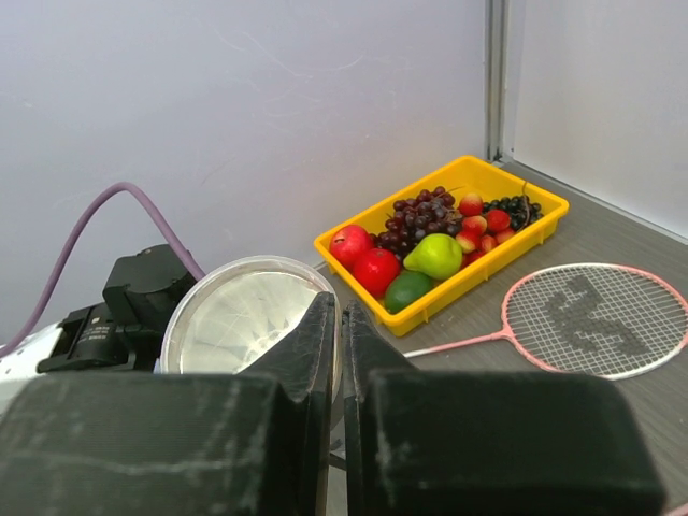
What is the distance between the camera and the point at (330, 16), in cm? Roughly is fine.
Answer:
about 64 cm
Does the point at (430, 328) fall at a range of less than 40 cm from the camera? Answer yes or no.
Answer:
no
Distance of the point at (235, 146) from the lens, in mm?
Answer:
about 673 mm
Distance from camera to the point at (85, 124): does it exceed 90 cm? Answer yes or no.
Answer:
no
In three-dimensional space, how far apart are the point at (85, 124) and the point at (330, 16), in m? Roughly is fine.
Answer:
about 0.39 m
